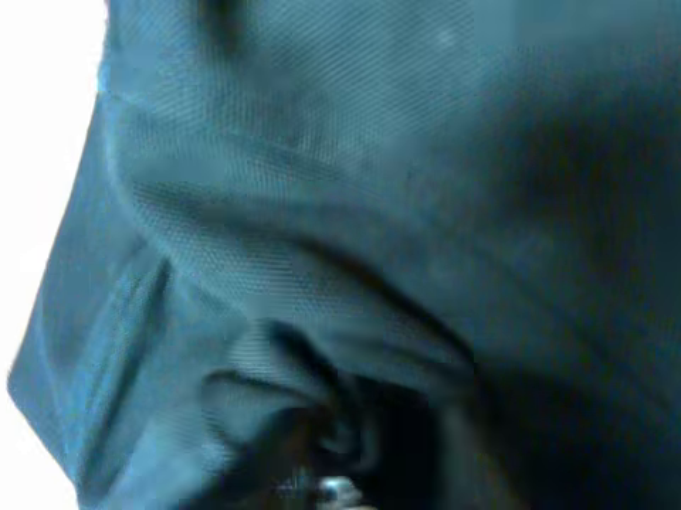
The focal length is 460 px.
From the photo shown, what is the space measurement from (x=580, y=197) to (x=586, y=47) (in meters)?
0.024

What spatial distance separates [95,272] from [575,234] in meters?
0.144

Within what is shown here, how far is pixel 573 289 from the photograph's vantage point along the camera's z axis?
0.077 meters

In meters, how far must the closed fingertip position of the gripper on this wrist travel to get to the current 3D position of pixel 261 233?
0.046

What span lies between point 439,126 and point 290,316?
48 millimetres

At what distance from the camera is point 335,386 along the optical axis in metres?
0.096

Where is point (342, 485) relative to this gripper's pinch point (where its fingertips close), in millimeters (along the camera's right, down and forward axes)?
(-7, 13, 1)

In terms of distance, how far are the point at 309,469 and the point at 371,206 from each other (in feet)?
0.176

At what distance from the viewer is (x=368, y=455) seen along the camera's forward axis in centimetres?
9.5

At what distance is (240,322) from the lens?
0.118 metres

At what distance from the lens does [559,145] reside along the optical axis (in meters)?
0.076

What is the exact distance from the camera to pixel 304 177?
0.305 ft

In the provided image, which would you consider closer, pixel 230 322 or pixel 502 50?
pixel 502 50

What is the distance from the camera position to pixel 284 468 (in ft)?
0.278

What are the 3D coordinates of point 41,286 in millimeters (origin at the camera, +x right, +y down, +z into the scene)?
(-106, 11, 173)

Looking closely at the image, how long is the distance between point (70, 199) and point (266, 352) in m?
0.114

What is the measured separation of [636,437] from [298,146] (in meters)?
0.081

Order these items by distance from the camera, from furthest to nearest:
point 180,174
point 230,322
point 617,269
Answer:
point 230,322, point 180,174, point 617,269

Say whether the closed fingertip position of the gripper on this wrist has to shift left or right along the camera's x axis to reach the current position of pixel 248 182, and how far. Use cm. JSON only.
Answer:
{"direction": "left", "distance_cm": 2.6}

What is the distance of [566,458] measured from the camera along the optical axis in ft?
0.265

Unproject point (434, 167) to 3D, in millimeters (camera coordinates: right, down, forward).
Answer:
(18, -16, 86)

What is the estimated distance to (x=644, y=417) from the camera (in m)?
0.073

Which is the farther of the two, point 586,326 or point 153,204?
point 153,204

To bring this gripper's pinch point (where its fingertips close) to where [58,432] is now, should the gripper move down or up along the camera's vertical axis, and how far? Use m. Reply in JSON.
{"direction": "down", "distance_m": 0.024}

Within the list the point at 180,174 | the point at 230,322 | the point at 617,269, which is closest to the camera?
the point at 617,269

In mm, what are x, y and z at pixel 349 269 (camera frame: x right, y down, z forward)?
(2, 3, 94)

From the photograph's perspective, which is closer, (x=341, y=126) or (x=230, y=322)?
(x=341, y=126)
